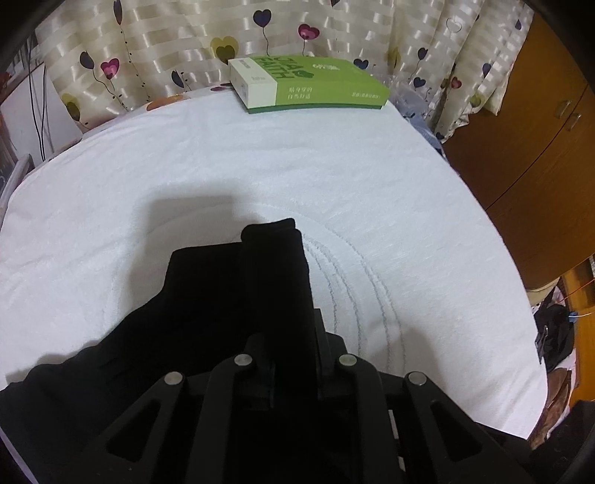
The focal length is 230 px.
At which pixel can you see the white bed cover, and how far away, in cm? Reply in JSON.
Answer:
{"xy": [372, 179], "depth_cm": 23.2}

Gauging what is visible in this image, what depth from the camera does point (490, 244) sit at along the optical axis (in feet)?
0.74

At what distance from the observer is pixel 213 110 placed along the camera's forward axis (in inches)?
10.01

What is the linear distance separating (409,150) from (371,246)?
0.19m

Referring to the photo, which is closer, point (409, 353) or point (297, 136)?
point (409, 353)

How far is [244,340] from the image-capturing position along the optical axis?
136 millimetres

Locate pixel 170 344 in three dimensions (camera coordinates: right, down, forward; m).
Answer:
(-0.080, 0.058, 0.126)

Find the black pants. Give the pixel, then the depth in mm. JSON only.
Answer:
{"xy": [223, 298], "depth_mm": 142}

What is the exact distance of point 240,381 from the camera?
0.07 metres

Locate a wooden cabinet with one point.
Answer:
(539, 112)

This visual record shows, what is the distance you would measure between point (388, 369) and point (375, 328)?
0.04 m

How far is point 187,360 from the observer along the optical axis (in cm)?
12.3

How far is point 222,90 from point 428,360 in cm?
44.6

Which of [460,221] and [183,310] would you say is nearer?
[183,310]

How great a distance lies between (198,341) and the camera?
13.0cm

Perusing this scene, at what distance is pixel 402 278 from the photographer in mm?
185

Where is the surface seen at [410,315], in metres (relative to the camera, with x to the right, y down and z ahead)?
(0.099, 0.050, 0.171)

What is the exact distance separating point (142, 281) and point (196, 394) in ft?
0.41

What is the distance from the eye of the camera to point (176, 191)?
0.19 meters

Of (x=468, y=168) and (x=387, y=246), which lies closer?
(x=387, y=246)

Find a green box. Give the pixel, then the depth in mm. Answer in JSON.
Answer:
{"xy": [316, 84], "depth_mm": 246}

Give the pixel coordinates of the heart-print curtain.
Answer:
(167, 45)
